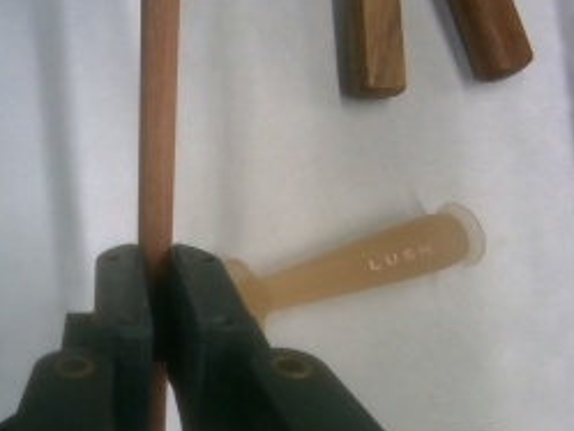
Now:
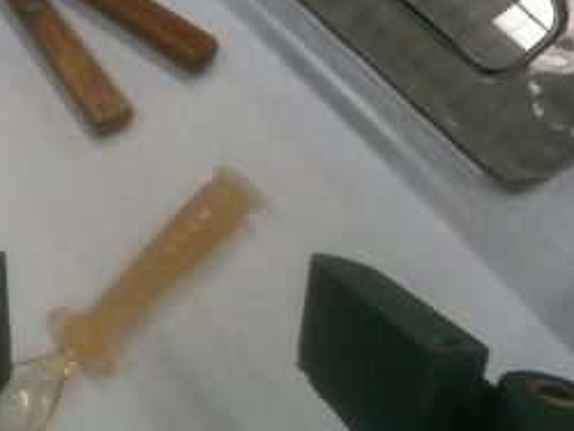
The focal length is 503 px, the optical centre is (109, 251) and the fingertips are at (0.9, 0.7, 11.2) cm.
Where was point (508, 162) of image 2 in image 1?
out of view
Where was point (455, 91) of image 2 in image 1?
out of view
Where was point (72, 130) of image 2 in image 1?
[328, 69]
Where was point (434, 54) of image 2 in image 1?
out of view
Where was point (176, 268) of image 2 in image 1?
[366, 282]
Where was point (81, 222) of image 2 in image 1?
[290, 177]
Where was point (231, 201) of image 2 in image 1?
[451, 245]
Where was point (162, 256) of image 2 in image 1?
[360, 266]
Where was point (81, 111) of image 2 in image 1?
[354, 59]
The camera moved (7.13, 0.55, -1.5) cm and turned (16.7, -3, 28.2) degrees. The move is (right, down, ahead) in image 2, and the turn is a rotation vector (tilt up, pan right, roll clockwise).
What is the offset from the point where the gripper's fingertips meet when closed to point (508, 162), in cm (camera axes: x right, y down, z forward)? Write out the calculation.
Same point in image 1: out of view, so can't triangulate
Depth ≈ 16.7 cm
Right of the camera ≈ 13.4 cm
Down from the camera ≈ -3.0 cm
Offset = (right, down, depth) - fingertips = (13.4, -3.0, 16.7) - (0.9, 0.7, 11.2) = (12.5, -3.7, 5.5) cm
Is that point where the fingertips would close? no
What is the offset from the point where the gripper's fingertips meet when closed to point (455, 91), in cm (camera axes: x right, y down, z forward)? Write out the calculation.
Same point in image 1: out of view, so can't triangulate
Depth ≈ 16.8 cm
Right of the camera ≈ 11.7 cm
Down from the camera ≈ -5.4 cm
Offset = (right, down, depth) - fingertips = (11.7, -5.4, 16.8) - (0.9, 0.7, 11.2) = (10.8, -6.1, 5.6) cm
Is that point where the fingertips would close? no
